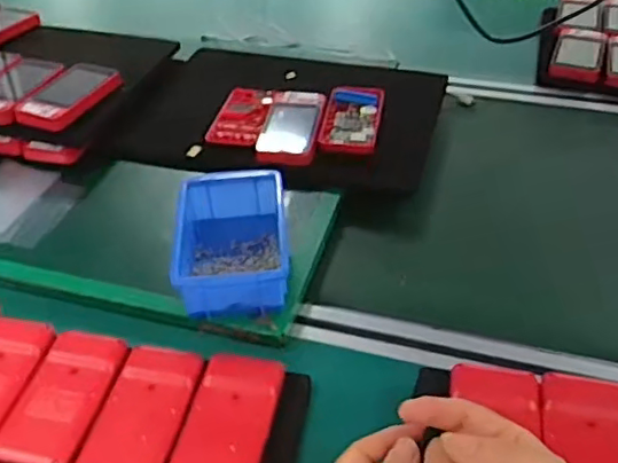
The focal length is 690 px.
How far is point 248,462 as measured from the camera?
493 millimetres

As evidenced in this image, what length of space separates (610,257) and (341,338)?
1.624 feet

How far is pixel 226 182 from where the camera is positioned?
0.681 metres

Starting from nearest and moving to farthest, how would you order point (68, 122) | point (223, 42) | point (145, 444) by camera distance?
point (145, 444), point (68, 122), point (223, 42)

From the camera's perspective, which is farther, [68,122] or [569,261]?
[68,122]

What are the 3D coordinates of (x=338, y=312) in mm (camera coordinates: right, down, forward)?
(27, 74, 631)

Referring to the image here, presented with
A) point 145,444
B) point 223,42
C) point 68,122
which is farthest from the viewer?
point 223,42

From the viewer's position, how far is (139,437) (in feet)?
1.679

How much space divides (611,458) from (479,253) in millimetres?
324

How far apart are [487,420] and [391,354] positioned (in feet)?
0.624

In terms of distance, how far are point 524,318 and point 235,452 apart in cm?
37.4

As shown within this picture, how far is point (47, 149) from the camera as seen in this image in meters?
0.758

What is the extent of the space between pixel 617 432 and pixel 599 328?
0.222m

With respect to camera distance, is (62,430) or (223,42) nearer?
(62,430)

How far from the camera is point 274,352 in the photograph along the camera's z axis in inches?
23.20

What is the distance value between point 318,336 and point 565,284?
25.5cm

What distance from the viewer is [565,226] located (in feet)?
2.098

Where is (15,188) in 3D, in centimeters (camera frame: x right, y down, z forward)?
(-32.1, -4.7, 75.5)

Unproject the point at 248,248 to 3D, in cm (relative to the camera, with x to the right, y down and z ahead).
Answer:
(-5.8, 1.6, 66.2)

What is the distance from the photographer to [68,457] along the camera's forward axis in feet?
1.650

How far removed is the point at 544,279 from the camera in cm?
69.1

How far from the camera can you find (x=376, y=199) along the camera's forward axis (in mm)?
801
